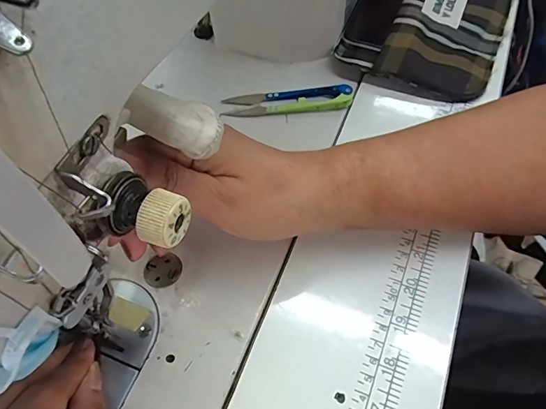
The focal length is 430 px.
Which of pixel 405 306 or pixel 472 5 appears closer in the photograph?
pixel 405 306

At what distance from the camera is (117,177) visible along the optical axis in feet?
0.515

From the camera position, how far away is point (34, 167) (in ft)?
0.394

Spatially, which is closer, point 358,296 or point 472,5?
point 358,296

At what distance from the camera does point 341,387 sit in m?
0.233

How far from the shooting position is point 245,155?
0.698 ft

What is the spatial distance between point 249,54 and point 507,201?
0.243m

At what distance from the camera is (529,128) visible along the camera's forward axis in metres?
0.243

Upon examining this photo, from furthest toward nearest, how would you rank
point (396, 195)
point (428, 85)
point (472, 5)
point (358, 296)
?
point (472, 5) > point (428, 85) > point (358, 296) > point (396, 195)

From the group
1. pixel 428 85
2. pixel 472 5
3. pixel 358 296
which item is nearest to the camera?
pixel 358 296

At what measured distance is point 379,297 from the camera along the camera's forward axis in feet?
0.846

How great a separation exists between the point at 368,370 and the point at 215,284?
0.339 feet

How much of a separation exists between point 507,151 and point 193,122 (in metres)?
0.176

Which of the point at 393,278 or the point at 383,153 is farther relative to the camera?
the point at 393,278

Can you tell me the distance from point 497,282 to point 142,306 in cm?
39.0

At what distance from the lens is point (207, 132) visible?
0.175m

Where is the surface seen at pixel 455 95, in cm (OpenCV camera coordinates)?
(14.1, -8.4, 33.0)

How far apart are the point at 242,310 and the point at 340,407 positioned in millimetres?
76

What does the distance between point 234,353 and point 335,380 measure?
0.194ft

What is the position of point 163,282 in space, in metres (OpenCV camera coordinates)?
(-0.070, 0.050, 0.273)

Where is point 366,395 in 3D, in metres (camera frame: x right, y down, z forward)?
(0.051, 0.103, 0.231)

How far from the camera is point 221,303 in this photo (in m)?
0.262

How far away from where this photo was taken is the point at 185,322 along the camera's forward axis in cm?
25.8
